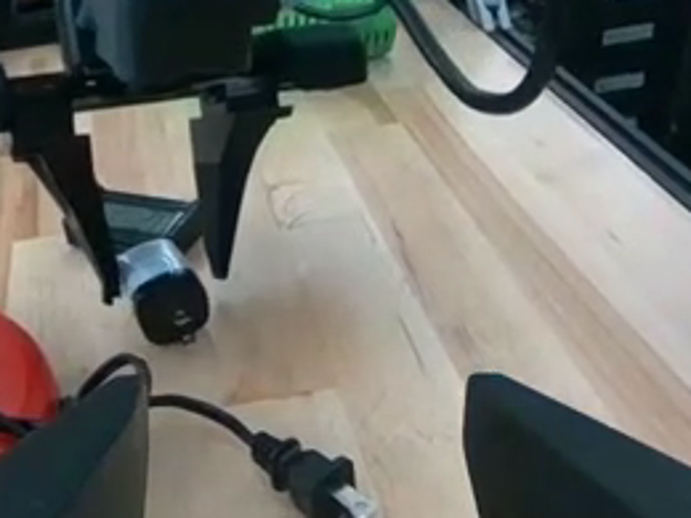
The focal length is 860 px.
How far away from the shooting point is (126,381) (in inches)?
3.99

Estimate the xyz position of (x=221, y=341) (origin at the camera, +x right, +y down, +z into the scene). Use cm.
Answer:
(-5.1, 3.4, 35.1)

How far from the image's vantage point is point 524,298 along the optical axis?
369mm

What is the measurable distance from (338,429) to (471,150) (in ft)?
0.712

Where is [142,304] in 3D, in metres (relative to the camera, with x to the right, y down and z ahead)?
(-0.082, 0.018, 0.337)

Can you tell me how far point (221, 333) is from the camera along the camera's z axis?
354mm

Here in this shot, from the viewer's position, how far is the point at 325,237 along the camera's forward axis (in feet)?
1.347

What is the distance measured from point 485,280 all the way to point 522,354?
0.048 meters

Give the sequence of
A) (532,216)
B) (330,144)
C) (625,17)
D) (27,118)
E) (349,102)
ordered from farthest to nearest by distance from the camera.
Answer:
(625,17), (349,102), (330,144), (532,216), (27,118)

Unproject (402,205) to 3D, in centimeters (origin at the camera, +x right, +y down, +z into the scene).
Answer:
(2.7, -2.6, 43.3)

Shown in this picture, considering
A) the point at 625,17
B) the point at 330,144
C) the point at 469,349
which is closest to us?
the point at 469,349

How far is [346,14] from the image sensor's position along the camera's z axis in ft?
1.766

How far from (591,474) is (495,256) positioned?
319mm

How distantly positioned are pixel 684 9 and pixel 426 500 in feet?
2.001

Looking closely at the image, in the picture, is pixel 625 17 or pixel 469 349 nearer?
pixel 469 349

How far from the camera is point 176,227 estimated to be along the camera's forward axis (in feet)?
1.309

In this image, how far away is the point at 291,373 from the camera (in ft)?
1.096

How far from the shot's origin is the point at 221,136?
347 millimetres

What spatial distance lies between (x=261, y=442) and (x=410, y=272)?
126mm

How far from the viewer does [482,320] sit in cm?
36.0

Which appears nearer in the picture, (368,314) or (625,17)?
(368,314)

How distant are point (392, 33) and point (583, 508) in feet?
1.731
